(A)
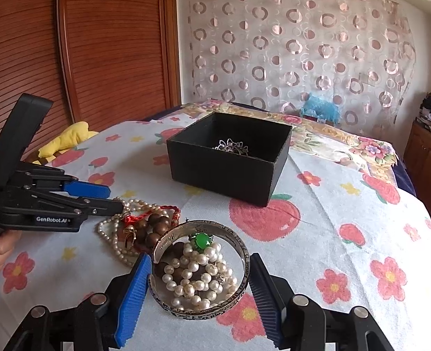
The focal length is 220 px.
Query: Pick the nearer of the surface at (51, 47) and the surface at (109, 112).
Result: surface at (51, 47)
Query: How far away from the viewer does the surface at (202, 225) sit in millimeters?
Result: 130
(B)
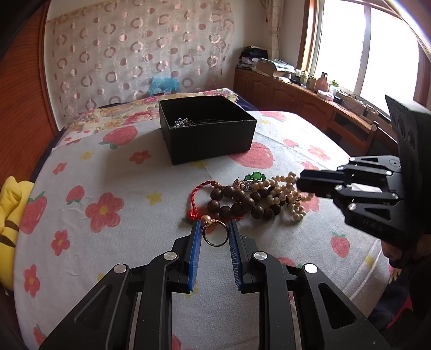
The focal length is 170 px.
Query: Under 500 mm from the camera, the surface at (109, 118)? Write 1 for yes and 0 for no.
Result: 0
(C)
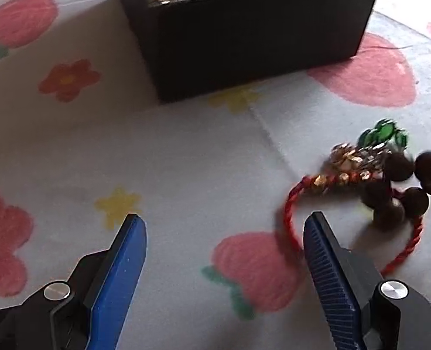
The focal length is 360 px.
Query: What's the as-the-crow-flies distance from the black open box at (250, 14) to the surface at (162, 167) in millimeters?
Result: 79
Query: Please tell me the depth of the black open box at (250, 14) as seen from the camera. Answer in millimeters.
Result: 150
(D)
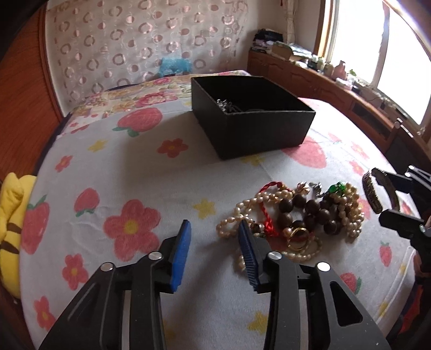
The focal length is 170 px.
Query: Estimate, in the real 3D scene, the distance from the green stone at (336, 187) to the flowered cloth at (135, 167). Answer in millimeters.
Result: 212
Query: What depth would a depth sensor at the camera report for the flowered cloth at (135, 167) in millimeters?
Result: 167
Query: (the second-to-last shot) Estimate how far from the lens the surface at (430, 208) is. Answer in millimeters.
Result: 148
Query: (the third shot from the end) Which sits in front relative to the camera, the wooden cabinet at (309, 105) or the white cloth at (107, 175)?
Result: white cloth
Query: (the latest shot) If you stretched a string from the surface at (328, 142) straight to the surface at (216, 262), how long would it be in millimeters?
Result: 255
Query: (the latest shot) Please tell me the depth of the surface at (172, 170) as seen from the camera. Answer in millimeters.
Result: 167
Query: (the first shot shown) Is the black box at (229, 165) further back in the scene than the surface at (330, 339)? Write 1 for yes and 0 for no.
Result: 1
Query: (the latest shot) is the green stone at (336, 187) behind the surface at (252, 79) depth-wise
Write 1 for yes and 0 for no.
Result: 0
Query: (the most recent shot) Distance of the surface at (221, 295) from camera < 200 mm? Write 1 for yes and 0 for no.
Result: 1
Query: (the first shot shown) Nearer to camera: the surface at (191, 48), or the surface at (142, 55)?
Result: surface at (142, 55)
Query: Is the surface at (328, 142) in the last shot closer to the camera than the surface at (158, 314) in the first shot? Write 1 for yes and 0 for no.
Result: 0
